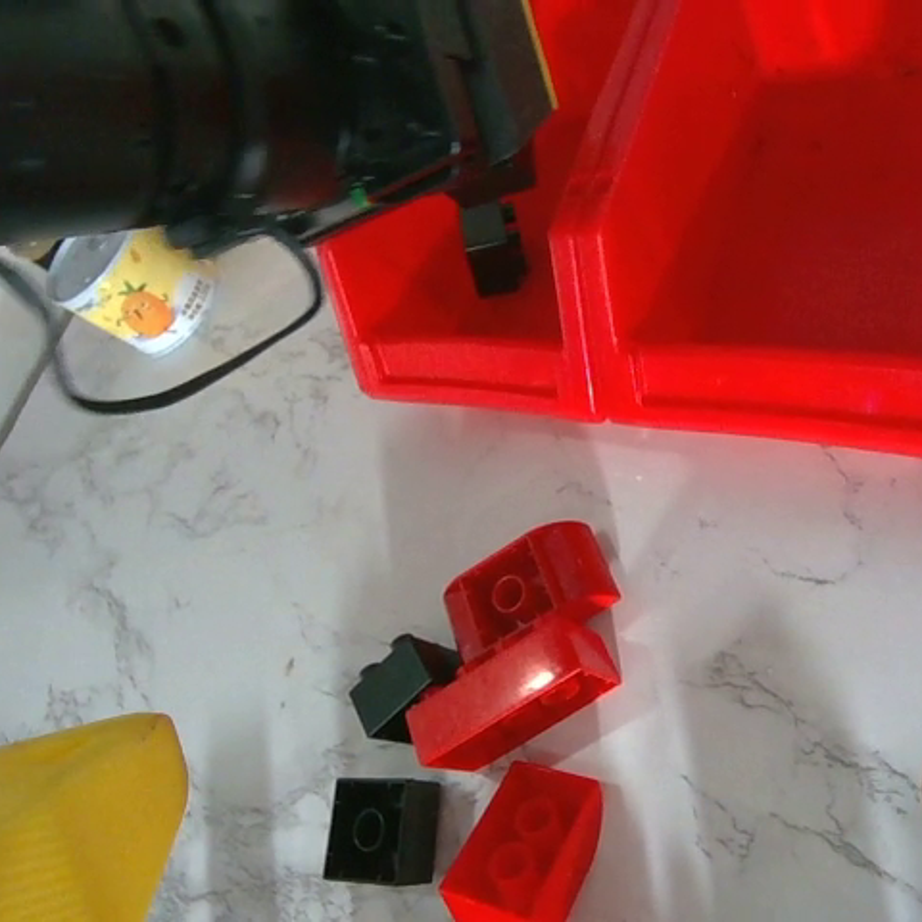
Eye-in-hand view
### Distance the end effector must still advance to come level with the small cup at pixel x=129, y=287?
36.8 cm.

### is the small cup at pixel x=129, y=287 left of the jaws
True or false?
True.

